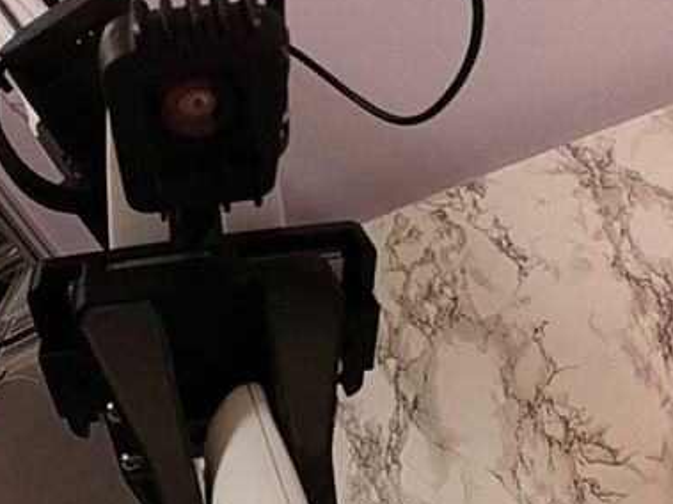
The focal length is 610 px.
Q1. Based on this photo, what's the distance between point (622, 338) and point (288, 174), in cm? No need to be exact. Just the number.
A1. 44

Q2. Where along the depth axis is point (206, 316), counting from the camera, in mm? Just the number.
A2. 160

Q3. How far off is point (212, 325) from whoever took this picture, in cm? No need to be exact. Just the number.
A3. 16

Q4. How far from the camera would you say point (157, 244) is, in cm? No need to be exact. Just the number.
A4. 17

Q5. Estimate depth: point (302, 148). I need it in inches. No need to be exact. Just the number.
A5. 28

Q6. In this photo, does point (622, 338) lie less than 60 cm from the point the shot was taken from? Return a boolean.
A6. True

